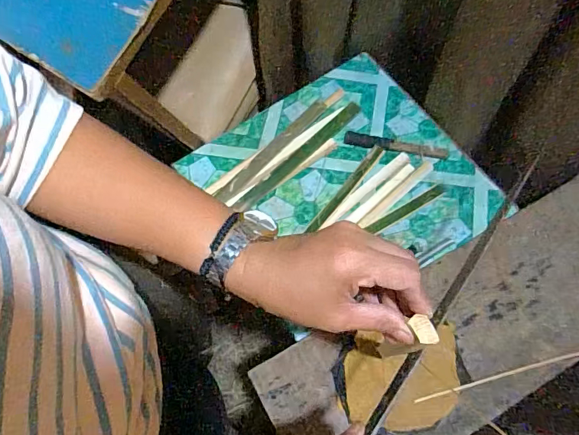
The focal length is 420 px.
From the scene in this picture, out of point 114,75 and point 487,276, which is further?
point 487,276

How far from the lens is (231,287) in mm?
297

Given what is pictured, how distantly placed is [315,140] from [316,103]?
6.8cm

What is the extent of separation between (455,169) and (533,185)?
0.124 m

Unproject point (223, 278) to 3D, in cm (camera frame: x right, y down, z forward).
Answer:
(-4.6, 4.3, 29.7)

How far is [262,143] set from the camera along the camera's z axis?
0.724 m

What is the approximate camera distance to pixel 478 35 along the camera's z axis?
2.157ft

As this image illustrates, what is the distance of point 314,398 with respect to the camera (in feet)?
1.862

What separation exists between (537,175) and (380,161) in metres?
0.251

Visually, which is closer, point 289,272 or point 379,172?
point 289,272

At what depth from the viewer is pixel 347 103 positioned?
2.383 feet

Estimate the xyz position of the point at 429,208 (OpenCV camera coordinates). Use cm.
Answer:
(22.4, -1.4, 67.8)

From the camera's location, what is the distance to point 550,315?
610mm

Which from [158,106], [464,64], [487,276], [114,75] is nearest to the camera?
[114,75]

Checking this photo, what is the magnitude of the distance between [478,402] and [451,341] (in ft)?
0.267

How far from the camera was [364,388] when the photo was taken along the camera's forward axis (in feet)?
1.821

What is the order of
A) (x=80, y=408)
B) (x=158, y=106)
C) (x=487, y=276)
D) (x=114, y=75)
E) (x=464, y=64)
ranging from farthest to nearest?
(x=464, y=64) > (x=487, y=276) > (x=158, y=106) > (x=114, y=75) > (x=80, y=408)

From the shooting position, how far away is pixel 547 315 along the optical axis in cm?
61.0

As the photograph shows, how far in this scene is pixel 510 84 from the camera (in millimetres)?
665

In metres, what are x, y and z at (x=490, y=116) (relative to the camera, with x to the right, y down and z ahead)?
(0.333, -0.167, 0.700)

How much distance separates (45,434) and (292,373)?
15.63 inches

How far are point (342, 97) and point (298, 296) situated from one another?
1.742 ft

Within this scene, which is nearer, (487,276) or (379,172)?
(487,276)
